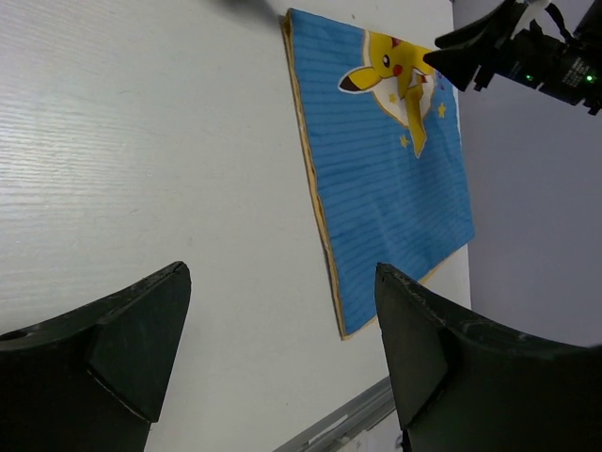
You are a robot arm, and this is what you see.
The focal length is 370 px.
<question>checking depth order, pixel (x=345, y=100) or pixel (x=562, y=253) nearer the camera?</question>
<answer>pixel (x=345, y=100)</answer>
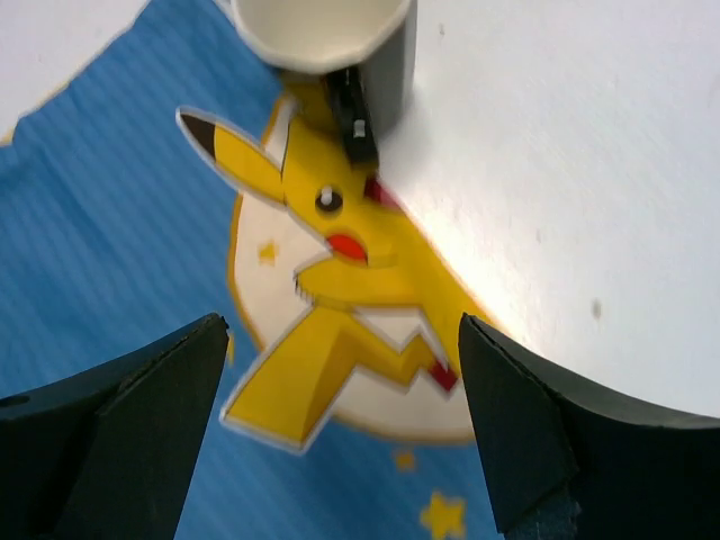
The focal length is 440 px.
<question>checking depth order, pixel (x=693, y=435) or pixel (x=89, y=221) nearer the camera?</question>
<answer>pixel (x=693, y=435)</answer>
